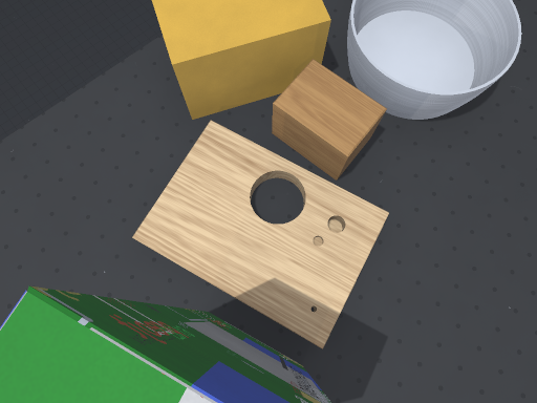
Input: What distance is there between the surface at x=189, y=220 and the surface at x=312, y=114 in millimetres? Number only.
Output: 122
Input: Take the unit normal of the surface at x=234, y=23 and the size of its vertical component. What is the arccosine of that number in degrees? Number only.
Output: 0
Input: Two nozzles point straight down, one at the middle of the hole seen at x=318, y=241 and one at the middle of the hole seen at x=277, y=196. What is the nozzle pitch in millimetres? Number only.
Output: 46
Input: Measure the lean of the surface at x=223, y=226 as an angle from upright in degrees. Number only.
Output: 90
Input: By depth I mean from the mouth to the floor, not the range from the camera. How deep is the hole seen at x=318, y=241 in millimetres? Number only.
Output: 5
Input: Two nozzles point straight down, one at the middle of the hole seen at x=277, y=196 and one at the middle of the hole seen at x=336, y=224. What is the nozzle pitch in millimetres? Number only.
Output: 50
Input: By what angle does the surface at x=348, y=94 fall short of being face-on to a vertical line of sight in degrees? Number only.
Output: 0
